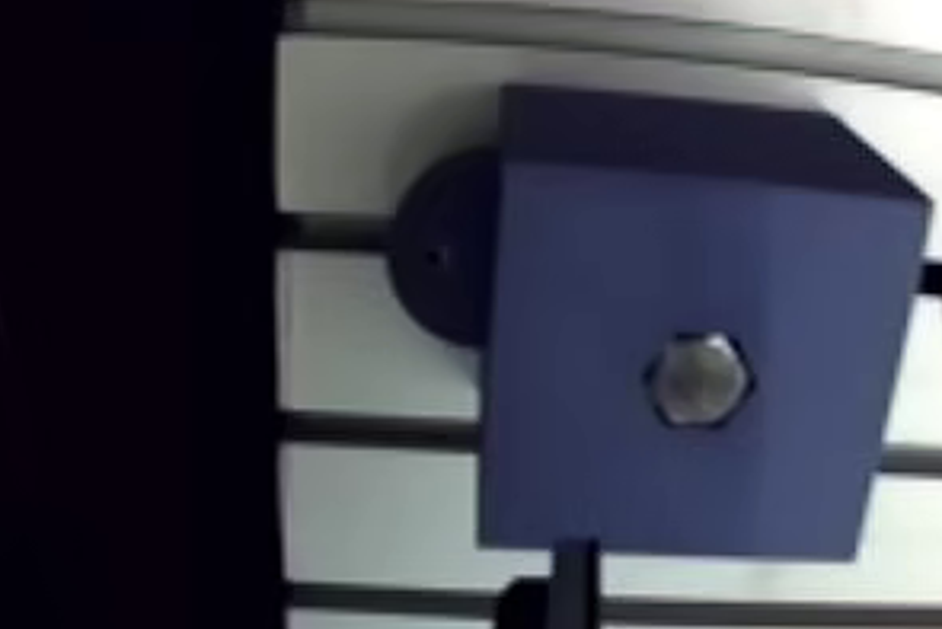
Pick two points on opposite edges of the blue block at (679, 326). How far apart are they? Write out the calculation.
True size ≈ 7.4 cm
Edge pixels: (492, 314), (903, 342)
Size in the image = √((903 - 492)² + (342 - 314)²) = 412 px
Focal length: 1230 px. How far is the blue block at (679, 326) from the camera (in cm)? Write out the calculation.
Distance from the camera = focal length × true size / size in the image = 1230 × 7.4 / 412 = 22.1 cm
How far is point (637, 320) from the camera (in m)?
0.21
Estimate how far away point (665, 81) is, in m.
0.26
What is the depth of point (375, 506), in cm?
30.5
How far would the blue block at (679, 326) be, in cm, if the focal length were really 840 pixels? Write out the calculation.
Distance from the camera = focal length × true size / size in the image = 840 × 7.4 / 412 = 15.1 cm
